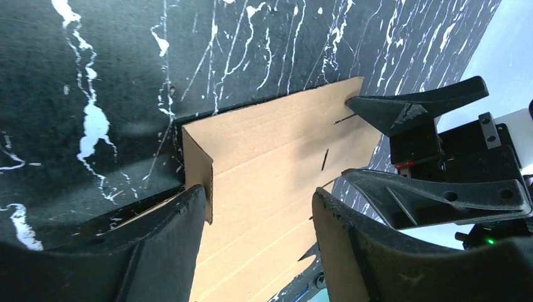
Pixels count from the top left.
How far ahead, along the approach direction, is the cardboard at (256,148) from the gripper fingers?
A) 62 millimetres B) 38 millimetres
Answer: A) 62 millimetres
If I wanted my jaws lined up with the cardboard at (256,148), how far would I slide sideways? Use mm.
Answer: Left: 2 millimetres.
